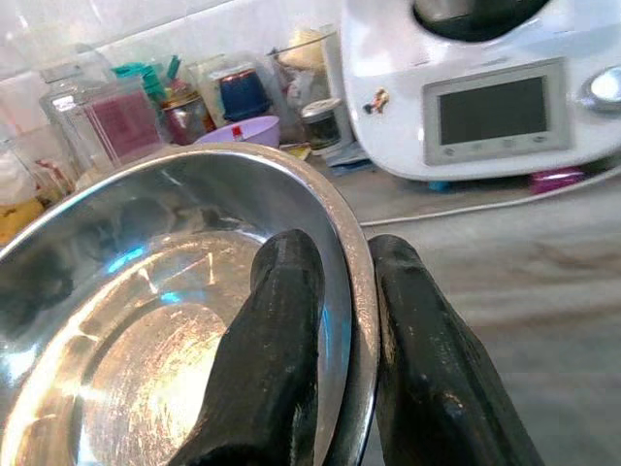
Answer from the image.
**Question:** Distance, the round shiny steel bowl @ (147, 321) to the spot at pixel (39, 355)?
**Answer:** 1.9 in

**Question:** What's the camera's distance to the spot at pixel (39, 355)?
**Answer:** 6.4 in

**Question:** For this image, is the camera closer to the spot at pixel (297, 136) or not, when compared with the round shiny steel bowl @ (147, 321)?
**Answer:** No

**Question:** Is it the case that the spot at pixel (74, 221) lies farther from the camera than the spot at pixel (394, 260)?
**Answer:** Yes

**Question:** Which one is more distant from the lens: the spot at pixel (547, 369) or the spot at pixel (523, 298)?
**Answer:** The spot at pixel (523, 298)

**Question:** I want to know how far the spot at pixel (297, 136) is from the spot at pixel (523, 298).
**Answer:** 17.6 in

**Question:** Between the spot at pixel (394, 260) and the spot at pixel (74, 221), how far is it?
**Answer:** 5.5 in

